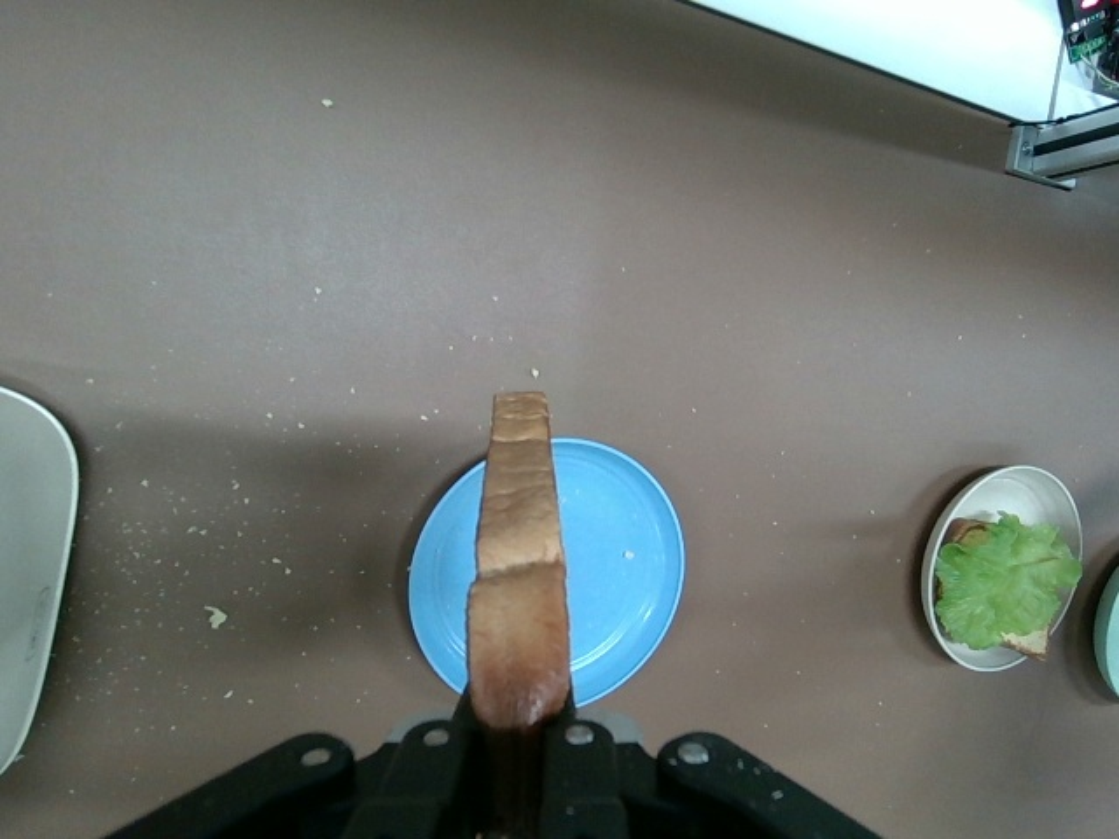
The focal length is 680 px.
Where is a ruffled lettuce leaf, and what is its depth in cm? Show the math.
Location: (1004, 577)
Endpoints: (974, 529), (1031, 631)
Size in the image = sqrt((1031 - 974)^2 + (631 - 529)^2) = 117 px
True size: about 10.8 cm
Distance = focal length * true size / size in the image = 680 * 10.8 / 117 = 62.8 cm
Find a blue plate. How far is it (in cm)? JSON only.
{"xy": [623, 537], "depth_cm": 49.9}
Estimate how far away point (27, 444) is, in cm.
34.9
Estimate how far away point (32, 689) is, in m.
0.364
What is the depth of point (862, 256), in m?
0.552
